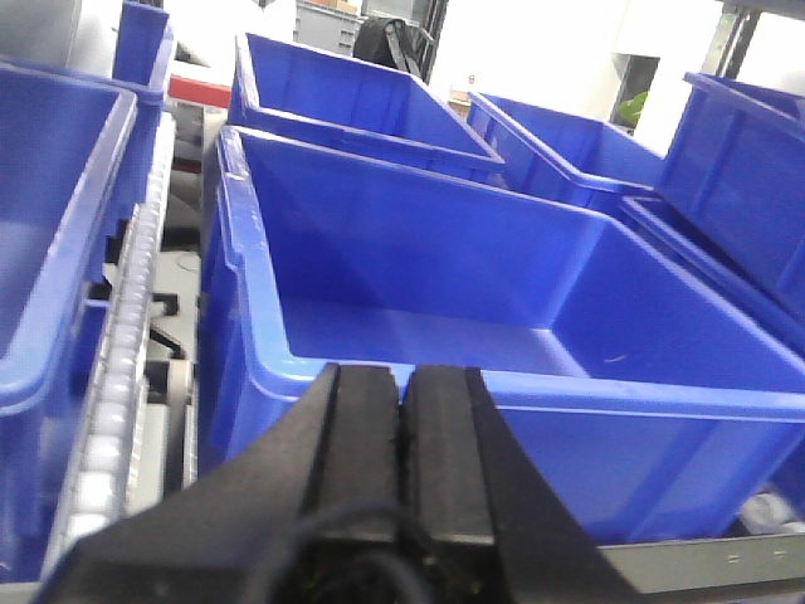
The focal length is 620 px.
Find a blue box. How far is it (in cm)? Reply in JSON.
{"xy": [294, 91], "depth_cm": 115.8}
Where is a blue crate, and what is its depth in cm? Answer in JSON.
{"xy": [649, 399], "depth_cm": 39.9}
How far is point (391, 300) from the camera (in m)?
0.704
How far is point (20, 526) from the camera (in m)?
0.323
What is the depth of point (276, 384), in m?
0.300
